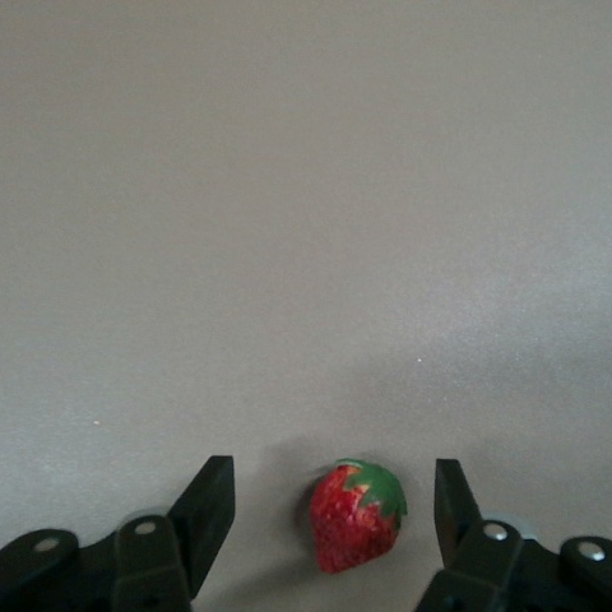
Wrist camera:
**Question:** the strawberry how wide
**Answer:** 0.032 meters

